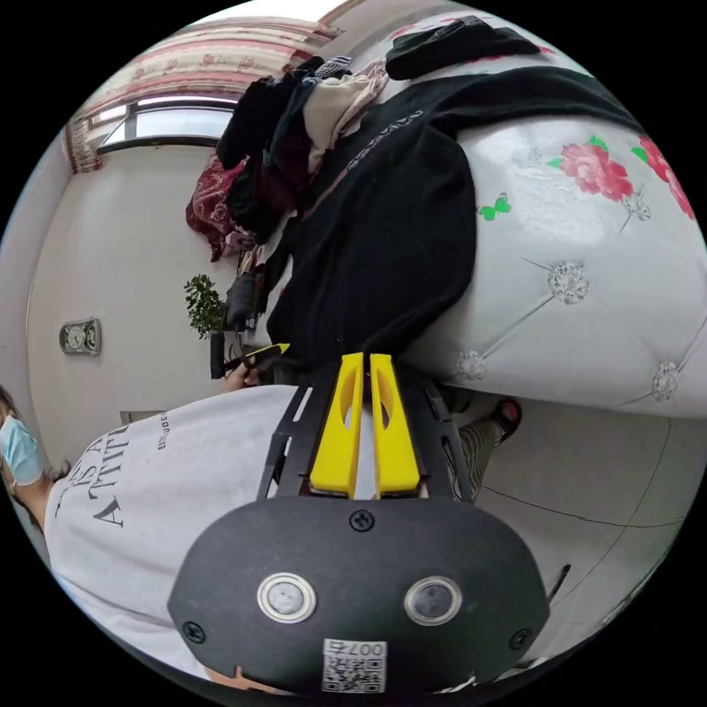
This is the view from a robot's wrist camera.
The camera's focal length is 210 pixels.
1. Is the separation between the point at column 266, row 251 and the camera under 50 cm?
no
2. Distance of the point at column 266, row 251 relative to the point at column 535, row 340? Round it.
approx. 135 cm
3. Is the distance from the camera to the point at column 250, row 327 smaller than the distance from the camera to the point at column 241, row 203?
no
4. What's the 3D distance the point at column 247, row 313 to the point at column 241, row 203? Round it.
approx. 60 cm
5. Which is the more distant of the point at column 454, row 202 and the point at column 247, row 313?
the point at column 247, row 313
